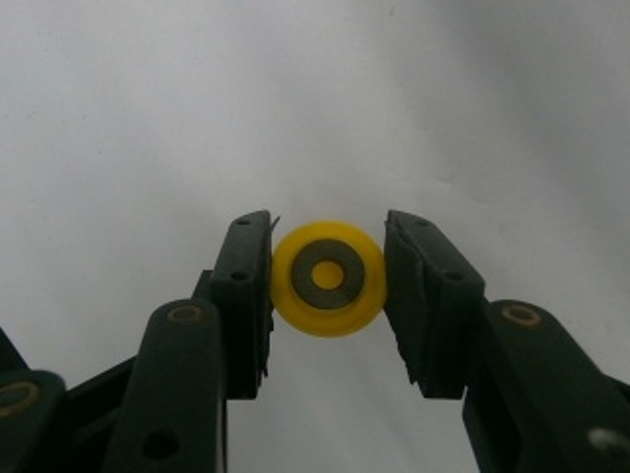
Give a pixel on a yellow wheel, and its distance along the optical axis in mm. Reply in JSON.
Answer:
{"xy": [327, 278], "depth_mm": 90}

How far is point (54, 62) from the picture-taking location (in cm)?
14.9

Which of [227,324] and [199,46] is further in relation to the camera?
[199,46]

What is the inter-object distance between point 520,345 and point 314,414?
0.112 meters

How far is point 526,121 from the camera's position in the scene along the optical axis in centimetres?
14.4

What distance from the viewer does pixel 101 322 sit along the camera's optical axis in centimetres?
15.8

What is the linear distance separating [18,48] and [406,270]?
0.160 m

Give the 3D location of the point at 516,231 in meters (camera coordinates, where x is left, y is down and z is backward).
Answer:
(-0.068, -0.002, -0.148)

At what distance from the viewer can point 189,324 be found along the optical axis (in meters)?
0.067

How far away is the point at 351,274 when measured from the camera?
0.089 metres

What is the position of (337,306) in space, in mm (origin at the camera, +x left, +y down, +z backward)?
(-5, 14, -88)

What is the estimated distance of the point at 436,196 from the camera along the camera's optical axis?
148 millimetres

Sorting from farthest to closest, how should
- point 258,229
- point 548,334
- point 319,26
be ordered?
point 319,26 → point 258,229 → point 548,334

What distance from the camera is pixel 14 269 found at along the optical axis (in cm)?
15.7

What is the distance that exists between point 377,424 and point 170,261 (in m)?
0.097

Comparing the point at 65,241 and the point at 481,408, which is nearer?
the point at 481,408

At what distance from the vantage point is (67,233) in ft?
0.508

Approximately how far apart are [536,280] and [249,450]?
121 mm
